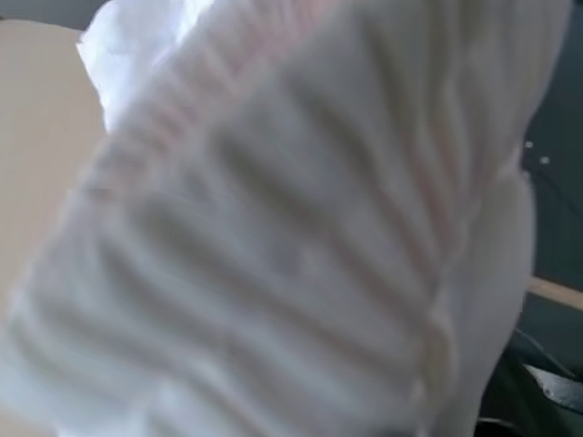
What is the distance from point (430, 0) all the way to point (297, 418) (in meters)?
0.069

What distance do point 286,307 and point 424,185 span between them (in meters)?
0.032

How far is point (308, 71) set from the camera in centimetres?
8.6

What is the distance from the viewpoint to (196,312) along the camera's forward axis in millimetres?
80

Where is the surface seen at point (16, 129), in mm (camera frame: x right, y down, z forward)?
(-190, -62, 363)

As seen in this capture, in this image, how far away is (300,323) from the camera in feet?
0.258

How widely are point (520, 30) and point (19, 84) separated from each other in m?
0.372

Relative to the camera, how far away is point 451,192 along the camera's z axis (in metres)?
0.090

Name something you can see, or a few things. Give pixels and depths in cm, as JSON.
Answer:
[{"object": "gathered waistband", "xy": [291, 264], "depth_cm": 8.2}]

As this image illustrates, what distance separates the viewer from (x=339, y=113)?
0.086 m

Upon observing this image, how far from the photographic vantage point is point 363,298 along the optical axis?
0.081 m

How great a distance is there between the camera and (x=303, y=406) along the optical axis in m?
0.075

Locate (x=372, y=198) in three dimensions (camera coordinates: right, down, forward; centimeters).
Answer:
(1.4, -0.3, 8.6)

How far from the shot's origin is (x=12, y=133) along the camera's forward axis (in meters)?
0.364
